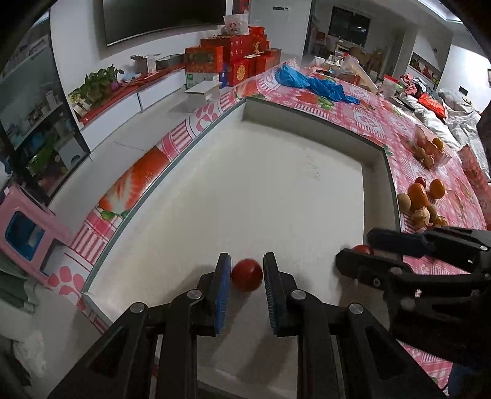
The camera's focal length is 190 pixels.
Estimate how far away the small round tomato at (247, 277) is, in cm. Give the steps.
Real size: about 2.3 cm
Endpoints: (247, 258), (247, 292)
Size in pixels = 292 - 258 = 34 px
Distance = focal length * real size / size in pixels = 190 * 2.3 / 34 = 12.9 cm
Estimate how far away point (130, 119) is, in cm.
118.4
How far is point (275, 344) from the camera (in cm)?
10.9
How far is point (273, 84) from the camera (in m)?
0.35
